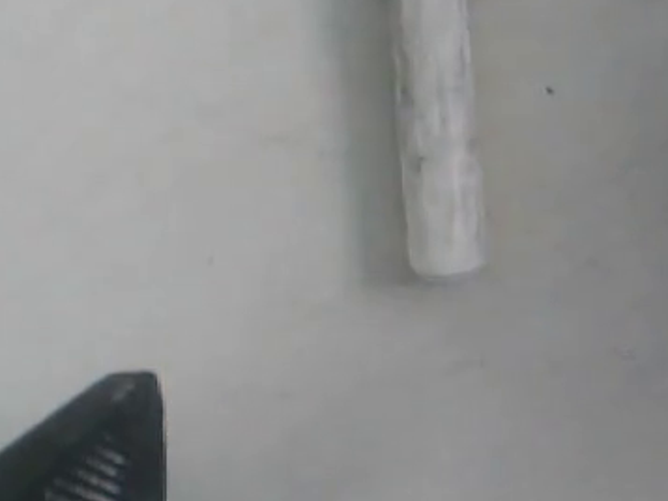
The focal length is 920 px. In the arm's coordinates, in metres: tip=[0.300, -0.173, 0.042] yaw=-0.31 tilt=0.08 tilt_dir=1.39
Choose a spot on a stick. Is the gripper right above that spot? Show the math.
Stick: at (455, 212)
Spot straight below the gripper: (449, 285)
Error right in the image: about 0.001 m
Error up in the image: about 0.016 m
Image right, in the arm's axes = (cos(yaw), sin(yaw)) = (cos(-0.31), sin(-0.31)) = (0.952, -0.305)
Image up, in the arm's axes = (-sin(yaw), cos(yaw)) = (0.305, 0.952)
Move = error right * image right + error up * image up = 0.001 * (0.952, -0.305) + 0.016 * (0.305, 0.952) = (0.006, 0.015) m
New position = tip + move = (0.300, -0.173) + (0.006, 0.015) = (0.306, -0.158) m
Distance to move = sqrt(0.006^2 + 0.015^2) = 0.016 m
Lined up (within 0.02 m)? 0.016 < 0.02, so yes
